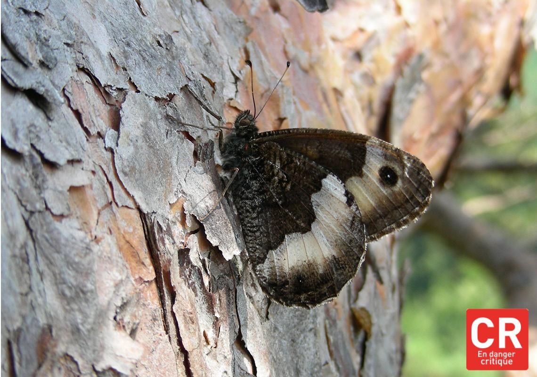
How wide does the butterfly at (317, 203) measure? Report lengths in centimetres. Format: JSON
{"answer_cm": 3.4}
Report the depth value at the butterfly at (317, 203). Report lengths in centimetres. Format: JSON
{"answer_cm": 11.5}
